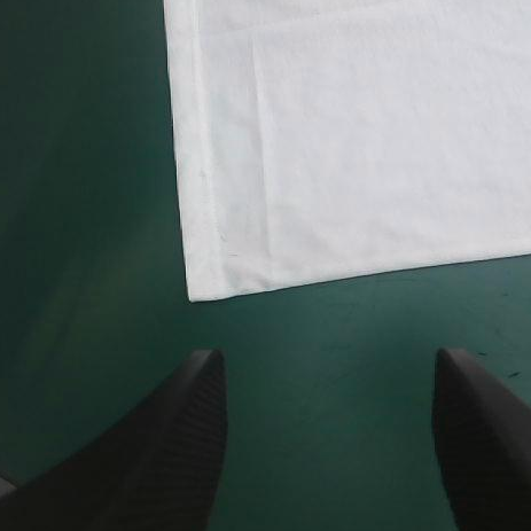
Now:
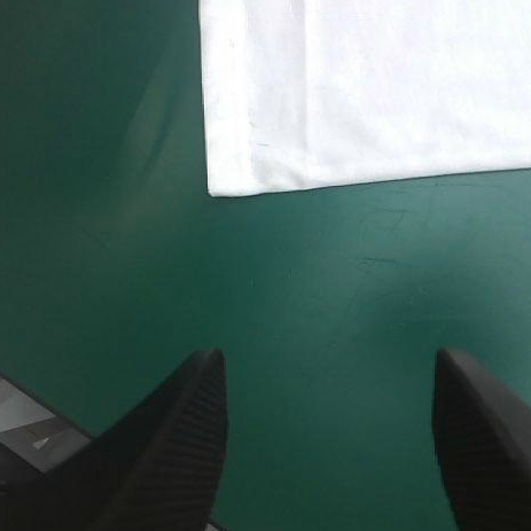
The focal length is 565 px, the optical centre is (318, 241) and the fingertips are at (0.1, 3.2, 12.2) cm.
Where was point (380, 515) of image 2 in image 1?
out of view
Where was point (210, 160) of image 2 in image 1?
[188, 271]
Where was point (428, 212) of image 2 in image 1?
[373, 304]
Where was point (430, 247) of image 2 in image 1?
[378, 333]
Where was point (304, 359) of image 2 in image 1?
[279, 439]
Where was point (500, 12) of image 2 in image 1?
[416, 142]
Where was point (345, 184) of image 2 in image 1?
[304, 284]
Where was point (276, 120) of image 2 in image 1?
[243, 235]
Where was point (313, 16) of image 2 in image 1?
[269, 150]
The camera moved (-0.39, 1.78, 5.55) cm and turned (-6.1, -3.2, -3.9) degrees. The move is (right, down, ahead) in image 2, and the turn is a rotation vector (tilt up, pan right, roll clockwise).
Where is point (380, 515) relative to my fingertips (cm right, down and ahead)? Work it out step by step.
Match in image 1: out of view, so can't triangulate
Depth by eye ≈ 26.6 cm
Right of the camera = (x - centre x) × depth / focal length = (380 - 318) × 26.6 / 565 = 2.9 cm
Down from the camera = (y - centre y) × depth / focal length = (515 - 241) × 26.6 / 565 = 12.9 cm
From the fingertips = (right, down, depth) - fingertips = (2.9, 12.9, 26.6) - (0.1, 3.2, 12.2) = (2.8, 9.7, 14.4) cm
Would the fingertips close on that exact spot? no
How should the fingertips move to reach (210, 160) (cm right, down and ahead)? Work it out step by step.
Match in image 1: (188, 271)
Lens distortion: small
Corrected for the turn = (188, 271) rotated by (6.1, 3.2, 3.9) degrees = (221, 203)
Disparity in y = 203 - 160 = 43 px
Pixels from centre = 203 - 241 = -38 px
Depth = (focal length × move down - pixels from centre × move ahead) / disparity = (565 × 1.78 - (-38) × 5.55) / 43 = (1005.7 - (-210.9)) / 43 = 1216.6 / 43 = 28.3 cm
Right of the camera = (x - centre x) × depth / focal length = (210 - 318) × 28.3 / 565 = -5.4 cm
Down from the camera = (y - centre y) × depth / focal length = (160 - 241) × 28.3 / 565 = -4.1 cm
From the fingertips = (right, down, depth) - fingertips = (-5.4, -4.1, 28.3) - (0.1, 3.2, 12.2) = (-5.5, -7.3, 16.1) cm
Would the fingertips close on that exact spot? no
